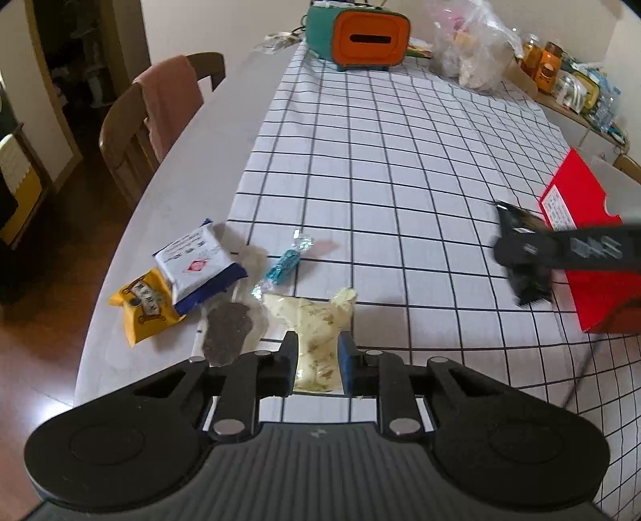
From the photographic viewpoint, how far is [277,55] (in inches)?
22.68

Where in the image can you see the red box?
(589,294)

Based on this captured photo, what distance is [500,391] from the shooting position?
0.07 meters

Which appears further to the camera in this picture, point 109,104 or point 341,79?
point 109,104

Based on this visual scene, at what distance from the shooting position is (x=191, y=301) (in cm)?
21.7

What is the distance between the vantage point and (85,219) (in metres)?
1.26

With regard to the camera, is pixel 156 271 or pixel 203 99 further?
pixel 203 99

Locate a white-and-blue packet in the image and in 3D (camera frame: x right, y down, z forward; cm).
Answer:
(196, 265), at (-9.8, -0.2, 23.0)

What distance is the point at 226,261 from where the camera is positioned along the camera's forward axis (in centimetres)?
23.3

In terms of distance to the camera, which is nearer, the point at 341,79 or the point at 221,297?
the point at 221,297

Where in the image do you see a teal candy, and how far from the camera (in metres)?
[283, 269], 0.248 metres

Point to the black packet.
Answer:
[531,286]

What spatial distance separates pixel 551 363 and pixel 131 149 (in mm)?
702

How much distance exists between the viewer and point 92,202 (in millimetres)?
1329

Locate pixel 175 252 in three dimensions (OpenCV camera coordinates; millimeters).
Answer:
(-123, -13, 240)

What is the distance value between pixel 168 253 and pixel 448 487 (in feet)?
0.85

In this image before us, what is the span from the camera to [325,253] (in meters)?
0.27

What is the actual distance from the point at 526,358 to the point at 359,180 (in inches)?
10.15

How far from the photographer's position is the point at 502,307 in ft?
0.81

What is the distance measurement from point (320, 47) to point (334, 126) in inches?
10.99

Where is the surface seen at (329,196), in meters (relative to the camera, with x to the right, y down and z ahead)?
(0.012, -0.075, 0.310)

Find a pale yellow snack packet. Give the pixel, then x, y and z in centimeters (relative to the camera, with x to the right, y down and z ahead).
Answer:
(317, 337), at (0.0, 3.4, 14.3)
